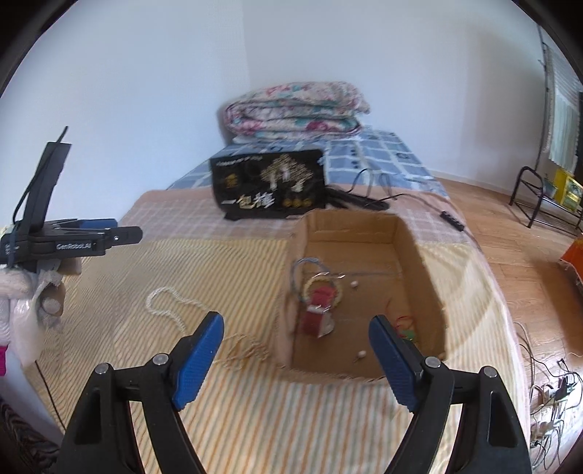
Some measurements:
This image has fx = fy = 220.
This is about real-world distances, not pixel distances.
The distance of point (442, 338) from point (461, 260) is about 223 millimetres.
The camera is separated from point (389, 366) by 82 millimetres.
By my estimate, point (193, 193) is 621 millimetres from the camera.
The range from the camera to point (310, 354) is 243 millimetres.
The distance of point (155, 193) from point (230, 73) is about 963 millimetres.
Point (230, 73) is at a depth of 993 millimetres.
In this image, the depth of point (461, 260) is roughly 324 millimetres.
